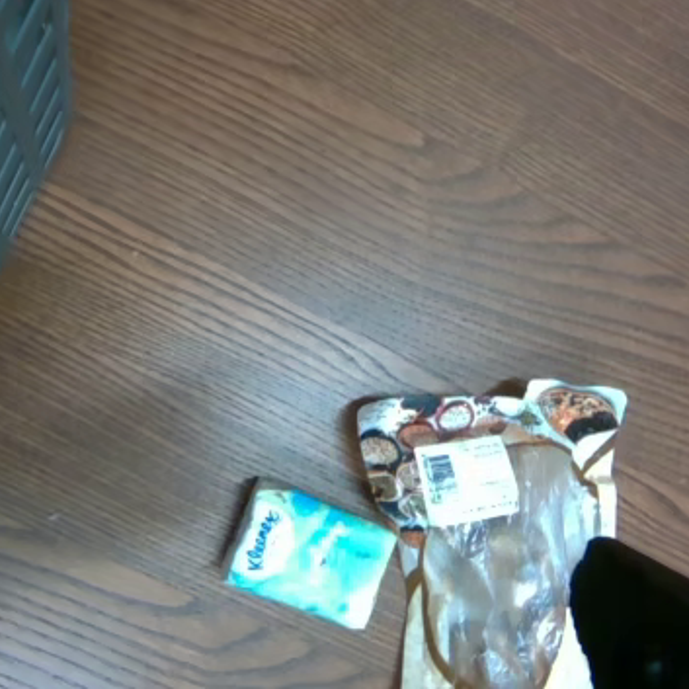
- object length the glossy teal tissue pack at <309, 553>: 7.5 cm
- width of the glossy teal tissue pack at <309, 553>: 5.1 cm
